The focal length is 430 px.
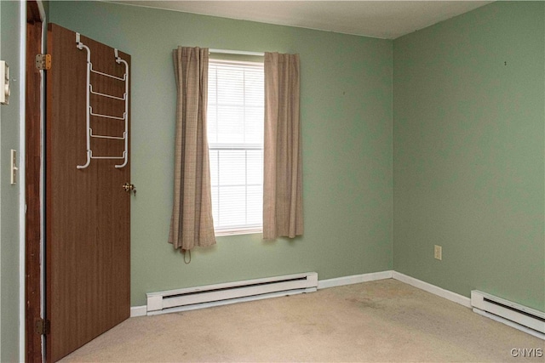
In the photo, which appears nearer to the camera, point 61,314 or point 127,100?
point 61,314

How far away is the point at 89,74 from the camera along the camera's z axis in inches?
108

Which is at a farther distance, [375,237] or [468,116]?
[375,237]

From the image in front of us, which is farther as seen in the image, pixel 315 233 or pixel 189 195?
pixel 315 233

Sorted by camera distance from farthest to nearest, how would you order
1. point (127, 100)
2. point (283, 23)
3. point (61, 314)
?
1. point (283, 23)
2. point (127, 100)
3. point (61, 314)

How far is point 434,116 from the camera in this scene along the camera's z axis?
375cm

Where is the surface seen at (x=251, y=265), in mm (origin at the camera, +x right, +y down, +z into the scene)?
(-180, 726, 3682)

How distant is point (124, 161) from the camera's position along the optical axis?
3070mm

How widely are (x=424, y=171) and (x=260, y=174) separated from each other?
4.90 ft

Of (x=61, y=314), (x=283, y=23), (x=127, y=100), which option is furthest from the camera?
(x=283, y=23)

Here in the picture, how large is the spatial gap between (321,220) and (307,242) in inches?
9.6

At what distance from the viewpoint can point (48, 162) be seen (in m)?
2.49

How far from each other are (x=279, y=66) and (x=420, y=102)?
134 centimetres

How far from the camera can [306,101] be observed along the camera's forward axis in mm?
3854

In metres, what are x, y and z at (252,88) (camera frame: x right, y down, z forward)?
(-0.17, -0.78, 3.59)

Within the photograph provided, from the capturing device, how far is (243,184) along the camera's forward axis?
3629 millimetres

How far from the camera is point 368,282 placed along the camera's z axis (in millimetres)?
4125

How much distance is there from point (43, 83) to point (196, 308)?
1965 millimetres

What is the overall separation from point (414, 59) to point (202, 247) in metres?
2.57

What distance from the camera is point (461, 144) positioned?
349cm

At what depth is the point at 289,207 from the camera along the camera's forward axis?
371 cm

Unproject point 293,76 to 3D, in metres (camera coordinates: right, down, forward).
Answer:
(0.18, -0.90, 3.66)

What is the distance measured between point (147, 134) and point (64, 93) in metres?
0.79
